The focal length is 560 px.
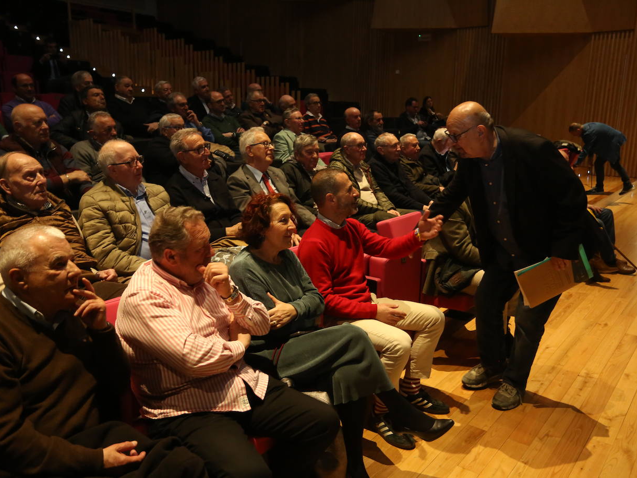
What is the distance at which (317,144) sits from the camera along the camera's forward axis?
399 cm

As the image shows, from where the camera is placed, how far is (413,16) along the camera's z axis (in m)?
10.2

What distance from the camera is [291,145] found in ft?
16.2

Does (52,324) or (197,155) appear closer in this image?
(52,324)

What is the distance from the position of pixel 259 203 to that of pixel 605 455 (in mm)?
1686

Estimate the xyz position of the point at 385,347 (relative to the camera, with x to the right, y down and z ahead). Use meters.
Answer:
(0.26, 0.42, 2.19)

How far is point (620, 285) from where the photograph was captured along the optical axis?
4251 millimetres

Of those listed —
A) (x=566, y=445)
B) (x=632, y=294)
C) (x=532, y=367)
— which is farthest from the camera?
(x=632, y=294)

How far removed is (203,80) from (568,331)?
4328 millimetres

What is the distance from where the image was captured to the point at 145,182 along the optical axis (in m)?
3.53

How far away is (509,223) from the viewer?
2.38 metres

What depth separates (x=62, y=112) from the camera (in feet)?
15.9

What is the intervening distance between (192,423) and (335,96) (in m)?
10.6

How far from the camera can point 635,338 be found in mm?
3299

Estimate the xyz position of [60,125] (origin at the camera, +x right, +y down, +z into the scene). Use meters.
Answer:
(-2.02, -0.89, 4.36)

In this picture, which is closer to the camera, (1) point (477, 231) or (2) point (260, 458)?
(2) point (260, 458)

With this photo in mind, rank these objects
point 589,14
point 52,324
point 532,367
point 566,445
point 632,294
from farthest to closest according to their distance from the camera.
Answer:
1. point 589,14
2. point 632,294
3. point 532,367
4. point 566,445
5. point 52,324

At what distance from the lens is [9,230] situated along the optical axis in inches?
89.8

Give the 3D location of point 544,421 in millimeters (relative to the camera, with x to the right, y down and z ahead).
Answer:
(991, 801, 2465)

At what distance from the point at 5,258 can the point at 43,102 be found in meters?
3.79

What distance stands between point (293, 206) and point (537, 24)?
28.0ft

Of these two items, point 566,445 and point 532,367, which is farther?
point 532,367

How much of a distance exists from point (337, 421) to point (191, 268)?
0.68 meters
